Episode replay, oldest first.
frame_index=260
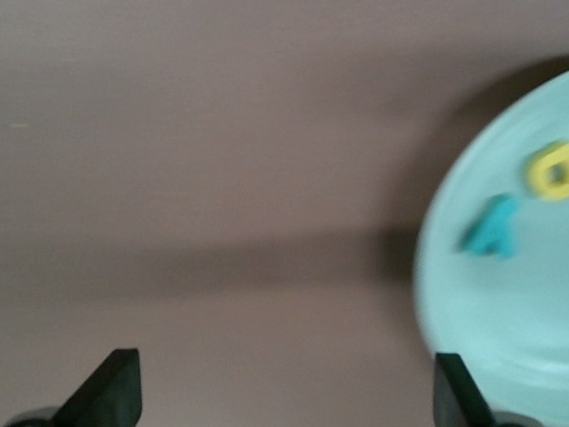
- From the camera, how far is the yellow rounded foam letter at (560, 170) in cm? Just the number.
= 23
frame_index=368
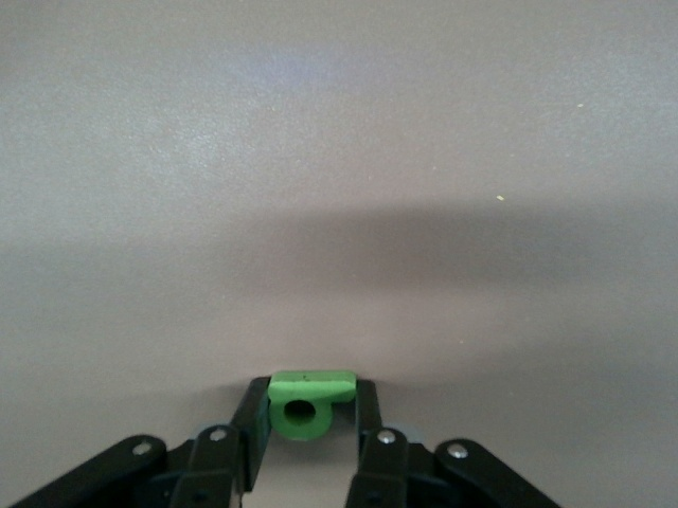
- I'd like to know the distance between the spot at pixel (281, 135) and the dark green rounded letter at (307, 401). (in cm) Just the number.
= 10
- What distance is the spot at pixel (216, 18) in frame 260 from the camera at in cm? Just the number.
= 22
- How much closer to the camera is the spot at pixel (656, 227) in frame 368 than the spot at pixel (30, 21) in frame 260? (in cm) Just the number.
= 8
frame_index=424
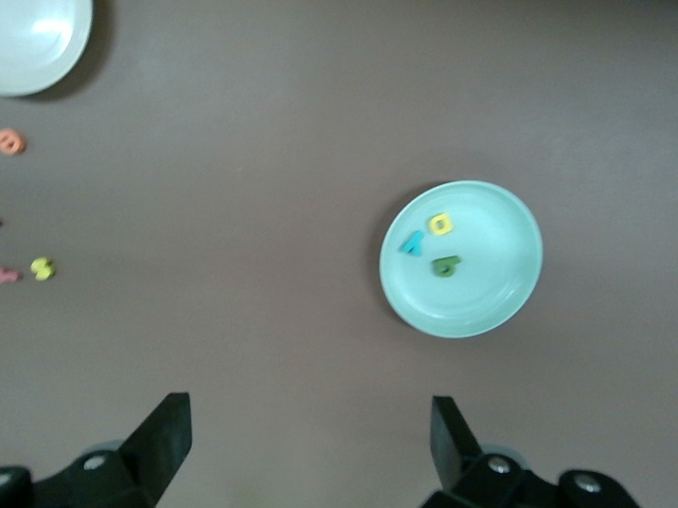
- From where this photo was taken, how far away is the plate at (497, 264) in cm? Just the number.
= 52
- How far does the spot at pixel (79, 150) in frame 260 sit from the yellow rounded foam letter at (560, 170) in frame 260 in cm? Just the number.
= 23
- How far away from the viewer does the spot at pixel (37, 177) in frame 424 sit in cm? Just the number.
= 49
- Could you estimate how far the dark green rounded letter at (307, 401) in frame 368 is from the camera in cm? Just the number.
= 15
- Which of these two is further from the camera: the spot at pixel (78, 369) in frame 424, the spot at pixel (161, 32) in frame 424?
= spot at pixel (78, 369) in frame 424
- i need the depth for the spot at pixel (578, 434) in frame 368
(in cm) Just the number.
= 16
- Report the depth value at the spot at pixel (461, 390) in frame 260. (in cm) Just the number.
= 12
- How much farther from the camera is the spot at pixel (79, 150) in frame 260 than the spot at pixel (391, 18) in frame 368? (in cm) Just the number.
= 11
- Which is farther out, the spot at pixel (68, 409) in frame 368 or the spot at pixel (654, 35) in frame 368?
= spot at pixel (68, 409) in frame 368
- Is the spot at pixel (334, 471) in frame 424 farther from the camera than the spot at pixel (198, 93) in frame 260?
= Yes
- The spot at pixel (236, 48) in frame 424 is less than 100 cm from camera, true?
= Yes
